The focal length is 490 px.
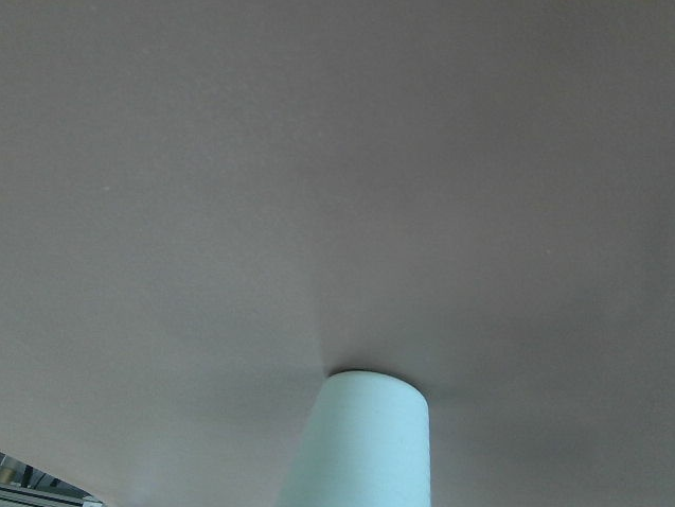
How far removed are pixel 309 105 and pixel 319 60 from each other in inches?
0.54

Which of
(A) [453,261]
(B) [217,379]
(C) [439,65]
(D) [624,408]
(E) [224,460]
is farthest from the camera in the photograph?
(E) [224,460]

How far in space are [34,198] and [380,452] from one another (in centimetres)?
17.1

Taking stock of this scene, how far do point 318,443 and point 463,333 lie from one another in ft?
0.254

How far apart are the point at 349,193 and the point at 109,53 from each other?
0.254 ft

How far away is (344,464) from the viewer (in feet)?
0.639

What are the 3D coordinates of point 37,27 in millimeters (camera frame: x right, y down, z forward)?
(-80, -60, 131)

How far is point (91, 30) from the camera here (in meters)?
0.129

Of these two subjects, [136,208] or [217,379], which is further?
[217,379]

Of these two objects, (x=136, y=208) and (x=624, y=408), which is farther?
(x=624, y=408)

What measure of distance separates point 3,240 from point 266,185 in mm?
144

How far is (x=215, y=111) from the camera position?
141mm

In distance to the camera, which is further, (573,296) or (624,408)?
(624,408)

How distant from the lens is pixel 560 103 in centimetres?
11.8

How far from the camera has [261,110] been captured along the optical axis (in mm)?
138

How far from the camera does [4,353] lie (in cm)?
35.1

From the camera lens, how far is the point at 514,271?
168 millimetres

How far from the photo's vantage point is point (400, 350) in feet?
0.750

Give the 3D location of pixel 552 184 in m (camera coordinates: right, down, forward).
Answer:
(0.060, -0.019, 0.137)

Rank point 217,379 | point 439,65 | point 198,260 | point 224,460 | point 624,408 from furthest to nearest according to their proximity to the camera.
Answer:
point 224,460 → point 217,379 → point 624,408 → point 198,260 → point 439,65

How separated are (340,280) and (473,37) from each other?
106 millimetres

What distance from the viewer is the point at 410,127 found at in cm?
13.2

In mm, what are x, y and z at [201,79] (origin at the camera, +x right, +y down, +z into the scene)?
(-37, -47, 134)
